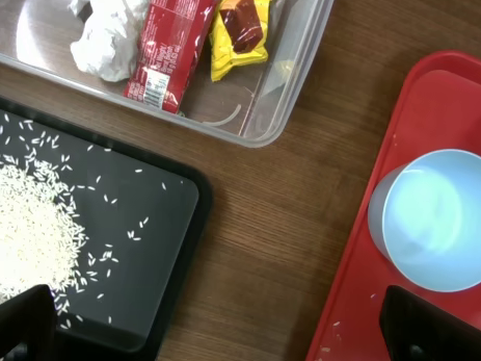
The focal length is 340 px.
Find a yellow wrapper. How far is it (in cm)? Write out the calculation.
Pixel: (225, 58)
Opposite edges: (210, 36), (265, 39)
Size in pixels = √((265 - 210)² + (39 - 36)²) = 55 px
Real size ≈ 4.5 cm
Depth = focal length · real size / size in pixels = 340 · 4.5 / 55 = 27.8 cm
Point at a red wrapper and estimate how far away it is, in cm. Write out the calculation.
Pixel: (180, 16)
Opposite edges: (142, 36), (199, 55)
Size in pixels = √((199 - 142)² + (55 - 36)²) = 60 px
Real size ≈ 4.5 cm
Depth = focal length · real size / size in pixels = 340 · 4.5 / 60 = 25.5 cm
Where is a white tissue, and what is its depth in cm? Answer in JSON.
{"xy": [103, 51], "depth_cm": 23.6}
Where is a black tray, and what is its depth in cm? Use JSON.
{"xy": [119, 344], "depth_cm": 29.7}
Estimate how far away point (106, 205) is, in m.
0.29
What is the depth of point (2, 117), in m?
0.28
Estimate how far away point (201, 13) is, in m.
0.25
